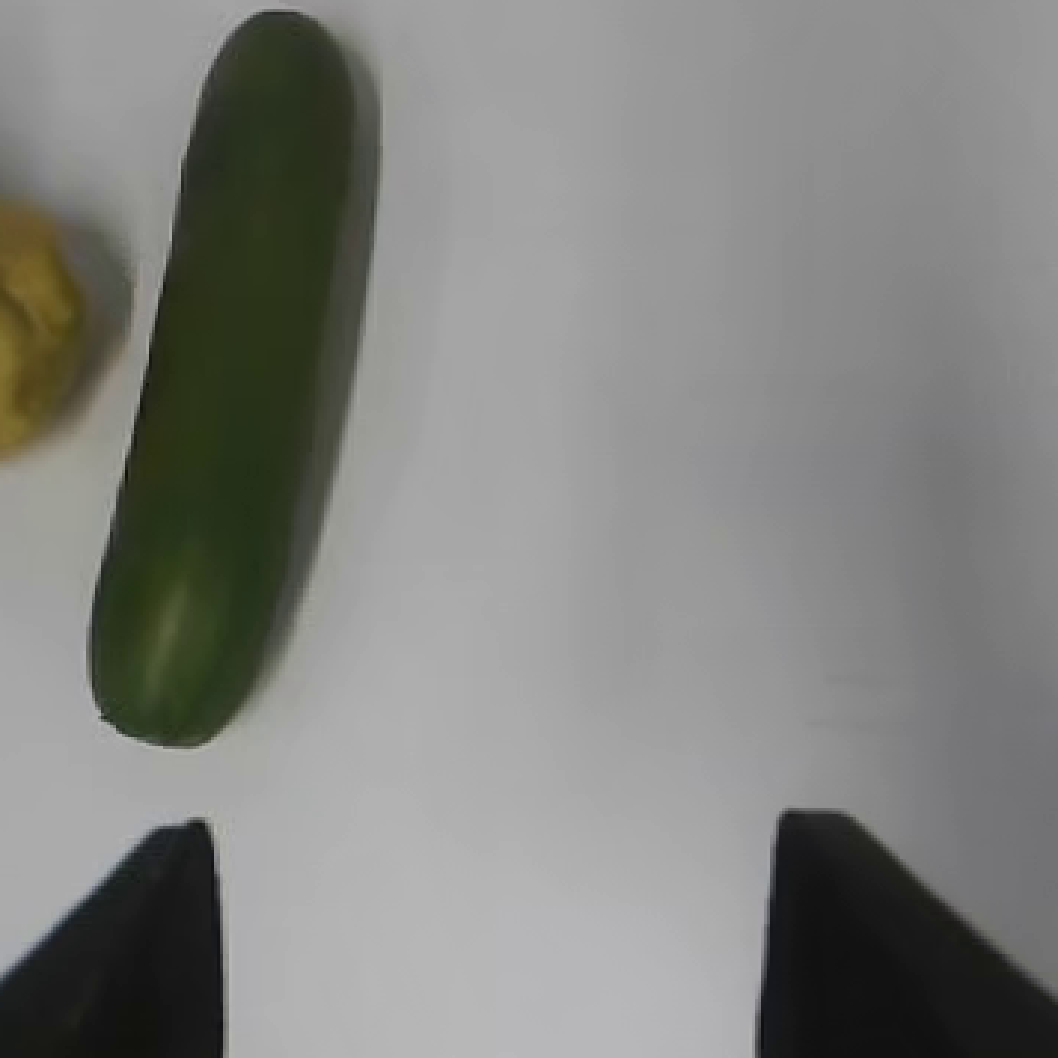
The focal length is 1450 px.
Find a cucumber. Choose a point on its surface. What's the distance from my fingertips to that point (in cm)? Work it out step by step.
Where the fingertips would meet: pixel (489, 920), depth ≈ 12.1 cm
Cucumber: pixel (224, 372), depth ≈ 32.7 cm
Forward = object depth - fingertip depth = 32.7 - 12.1 = 20.6 cm
Right of the fingertips ≈ -6.1 cm
Down from the fingertips ≈ -8.0 cm
Distance = sqrt(forward^2 + right^2 + down^2) = sqrt(20.6^2 + (-6.1)^2 + (-8.0)^2) = 22.9 cm
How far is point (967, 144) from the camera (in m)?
0.351
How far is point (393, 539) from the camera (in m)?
0.355
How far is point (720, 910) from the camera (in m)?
0.327
